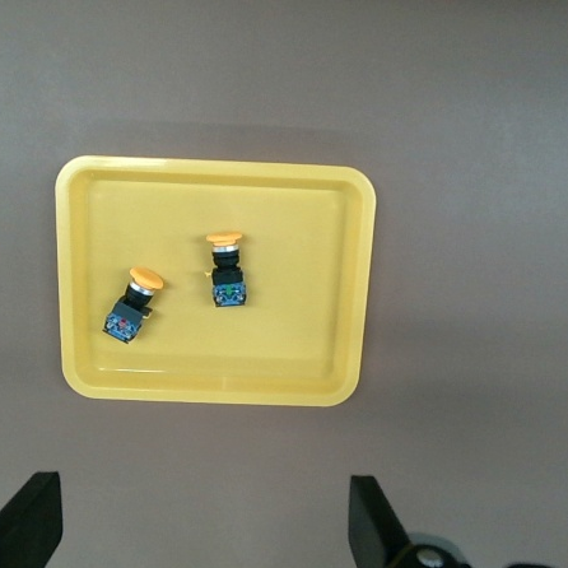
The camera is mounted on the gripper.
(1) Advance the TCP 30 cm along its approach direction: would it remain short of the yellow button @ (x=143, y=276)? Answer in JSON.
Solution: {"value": true}
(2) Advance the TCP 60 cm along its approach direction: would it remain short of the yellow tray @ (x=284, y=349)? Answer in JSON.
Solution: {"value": false}
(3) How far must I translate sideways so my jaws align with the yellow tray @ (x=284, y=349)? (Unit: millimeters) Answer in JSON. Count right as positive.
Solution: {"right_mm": 62}
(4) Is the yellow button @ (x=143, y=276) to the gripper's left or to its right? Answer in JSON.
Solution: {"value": "left"}
